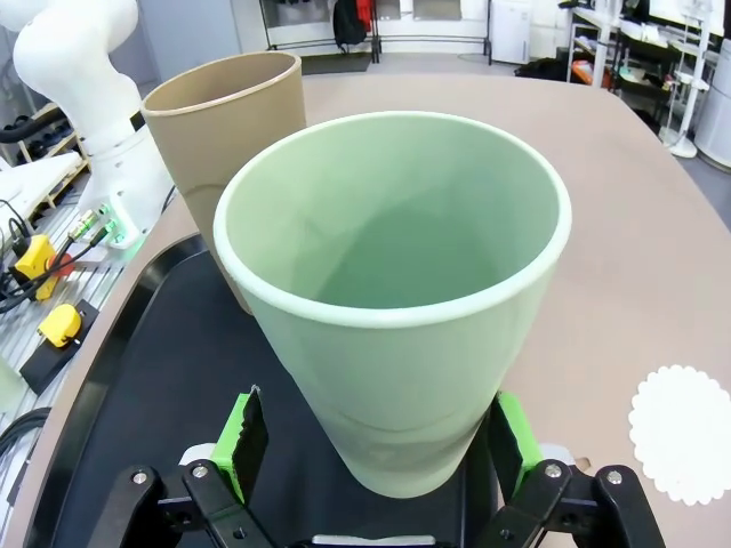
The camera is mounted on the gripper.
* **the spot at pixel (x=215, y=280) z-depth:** 310 mm.
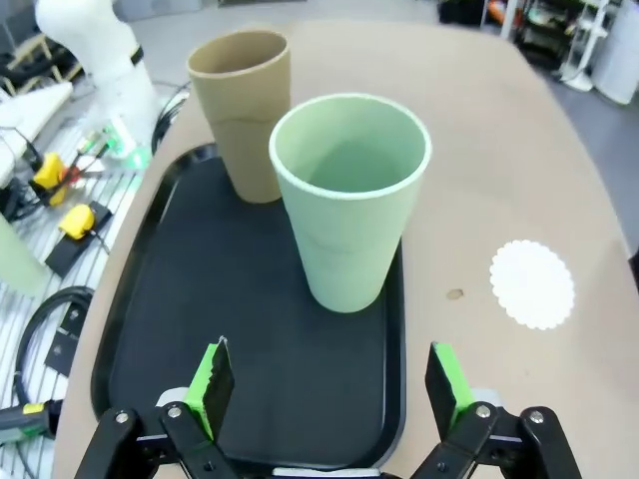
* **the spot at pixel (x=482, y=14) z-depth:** 2431 mm.
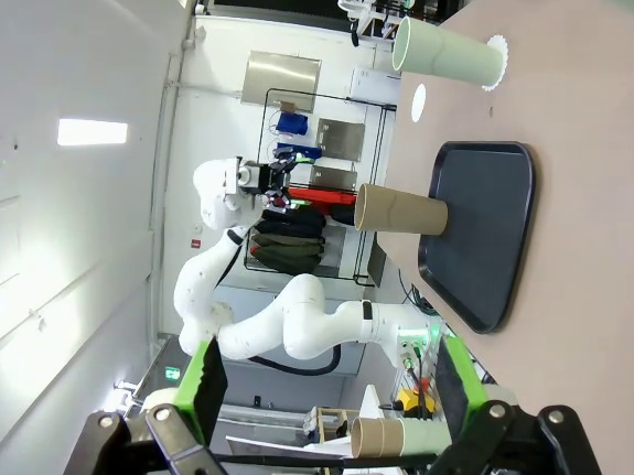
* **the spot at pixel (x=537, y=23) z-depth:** 425 mm.
